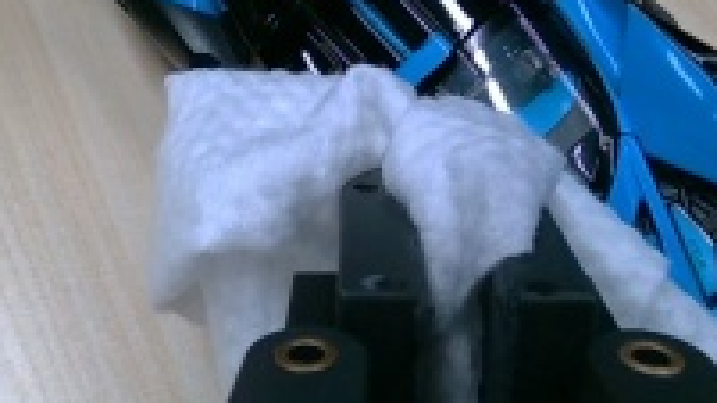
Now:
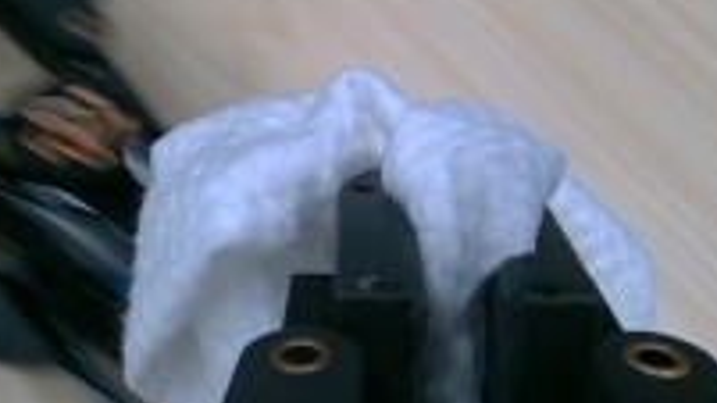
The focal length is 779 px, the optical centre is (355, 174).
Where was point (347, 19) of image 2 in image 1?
out of view
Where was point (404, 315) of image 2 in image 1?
on the gripper
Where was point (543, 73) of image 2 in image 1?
out of view
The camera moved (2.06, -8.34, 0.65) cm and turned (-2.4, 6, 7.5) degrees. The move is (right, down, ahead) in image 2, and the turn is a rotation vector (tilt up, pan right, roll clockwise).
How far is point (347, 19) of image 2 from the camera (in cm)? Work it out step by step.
Same point in image 1: out of view, so can't triangulate
Depth ≈ 24.2 cm
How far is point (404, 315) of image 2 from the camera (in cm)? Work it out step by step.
Same point in image 1: it moves with the camera, so can't triangulate
Depth ≈ 6.9 cm
